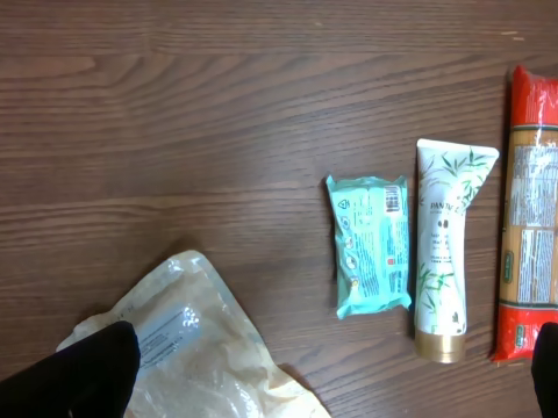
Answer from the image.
fingertips → the green packet at (367,197) = 258mm
the long orange spaghetti packet at (549,99) gripper-relative location = 216mm to the right / 8mm up / 309mm forward
tool tip to the tube at (456,164) = 300mm
